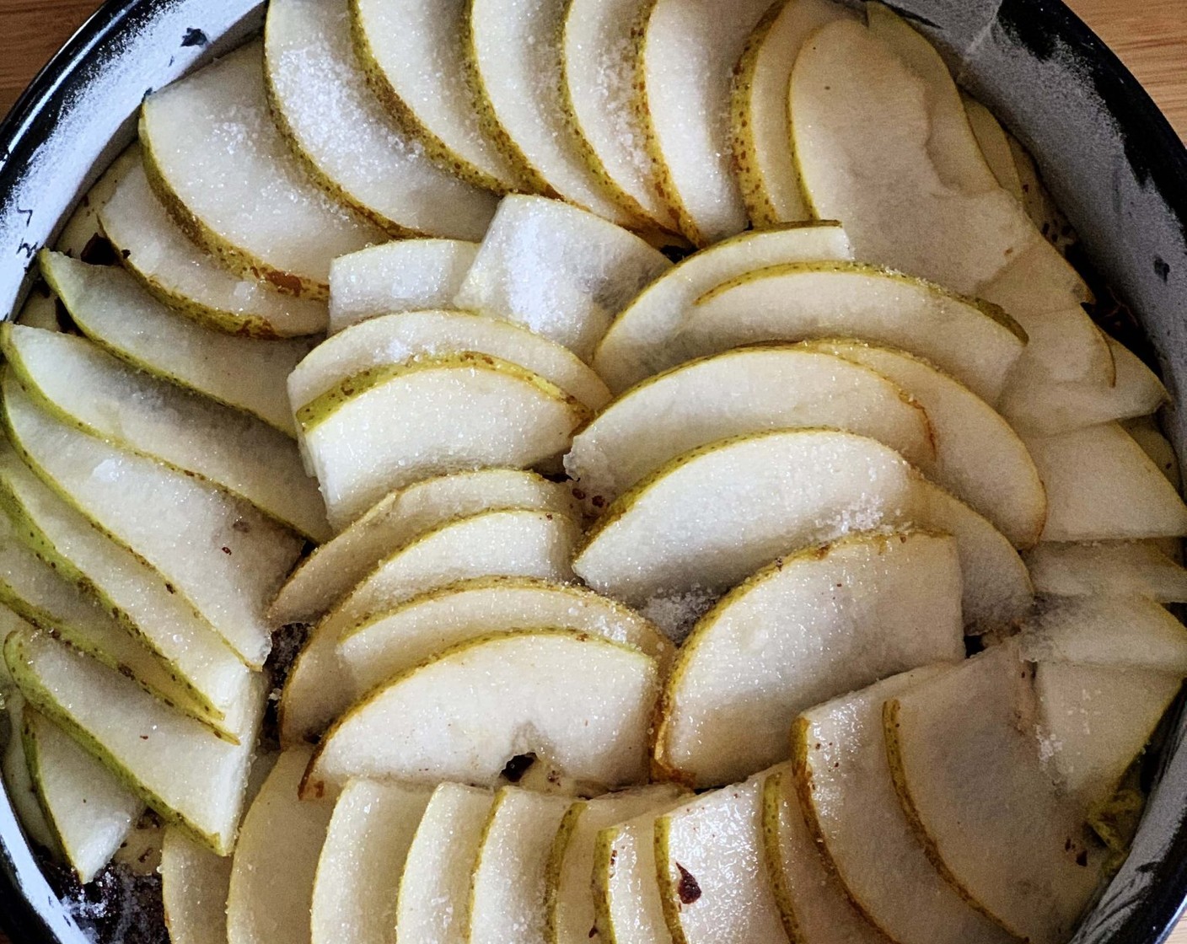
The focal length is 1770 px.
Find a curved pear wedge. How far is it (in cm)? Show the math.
Location: (739, 413)
Edge pixels: (576, 438), (904, 392)
Apparent size = sqrt((904 - 576)**2 + (438 - 392)**2) = 331 px
Real size ~ 6.7 cm
Distance = focal length * real size / apparent size = 1770 * 6.7 / 331 = 35.8 cm
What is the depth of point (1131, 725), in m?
0.35
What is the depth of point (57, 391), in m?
0.36
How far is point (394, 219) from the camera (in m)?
0.37
